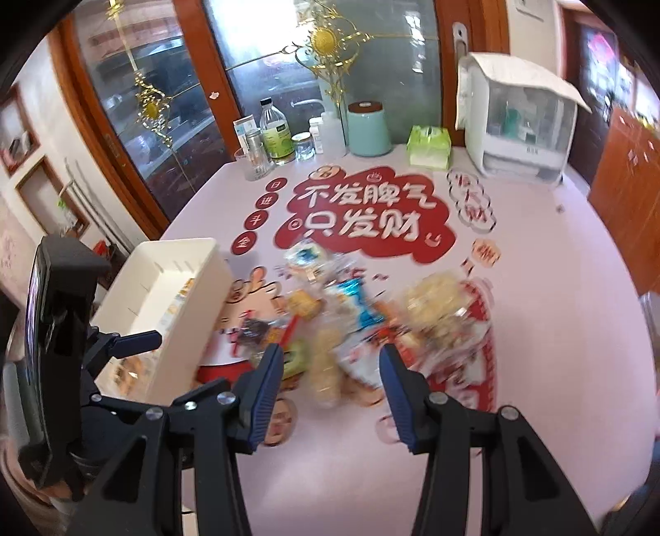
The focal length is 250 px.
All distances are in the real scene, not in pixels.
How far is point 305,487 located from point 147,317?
0.41 metres

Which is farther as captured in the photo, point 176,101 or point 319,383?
point 176,101

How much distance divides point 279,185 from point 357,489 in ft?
1.97

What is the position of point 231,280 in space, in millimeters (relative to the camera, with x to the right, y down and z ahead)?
(-161, -6, 385)

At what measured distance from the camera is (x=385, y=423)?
24.1 centimetres

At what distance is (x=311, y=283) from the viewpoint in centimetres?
34.6

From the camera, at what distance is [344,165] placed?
0.57m

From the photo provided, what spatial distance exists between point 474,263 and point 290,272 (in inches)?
11.28

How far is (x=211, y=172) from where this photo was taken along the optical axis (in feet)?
2.79

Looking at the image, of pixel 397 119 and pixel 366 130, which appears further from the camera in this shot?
pixel 397 119

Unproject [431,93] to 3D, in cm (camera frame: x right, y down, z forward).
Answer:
(26.7, -50.5, 49.0)

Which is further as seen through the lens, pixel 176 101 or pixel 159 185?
pixel 159 185

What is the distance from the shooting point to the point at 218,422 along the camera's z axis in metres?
0.06

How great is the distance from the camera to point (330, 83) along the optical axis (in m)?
0.52

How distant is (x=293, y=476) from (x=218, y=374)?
0.17 metres

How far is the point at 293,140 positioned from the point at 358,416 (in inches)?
25.48

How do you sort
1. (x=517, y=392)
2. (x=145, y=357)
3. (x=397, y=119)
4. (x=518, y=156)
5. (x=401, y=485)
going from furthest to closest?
(x=397, y=119) > (x=518, y=156) > (x=145, y=357) > (x=517, y=392) > (x=401, y=485)

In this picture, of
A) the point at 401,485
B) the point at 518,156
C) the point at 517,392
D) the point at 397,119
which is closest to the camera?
the point at 401,485

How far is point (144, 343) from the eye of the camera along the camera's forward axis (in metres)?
0.17

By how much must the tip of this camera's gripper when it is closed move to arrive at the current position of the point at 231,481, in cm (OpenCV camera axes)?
(-2.6, 1.2, -8.5)

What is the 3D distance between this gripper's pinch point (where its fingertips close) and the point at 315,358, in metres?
0.13

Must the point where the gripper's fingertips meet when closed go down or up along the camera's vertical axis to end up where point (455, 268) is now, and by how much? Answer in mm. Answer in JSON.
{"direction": "up", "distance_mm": 60}

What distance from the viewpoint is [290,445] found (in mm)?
242

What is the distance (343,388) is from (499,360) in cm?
19.6

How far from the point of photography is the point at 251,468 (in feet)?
0.75

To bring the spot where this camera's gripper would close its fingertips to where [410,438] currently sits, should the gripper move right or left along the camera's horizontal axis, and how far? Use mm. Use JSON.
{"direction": "right", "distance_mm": 22}

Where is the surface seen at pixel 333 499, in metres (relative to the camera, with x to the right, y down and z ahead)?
(0.003, 0.230, 0.196)
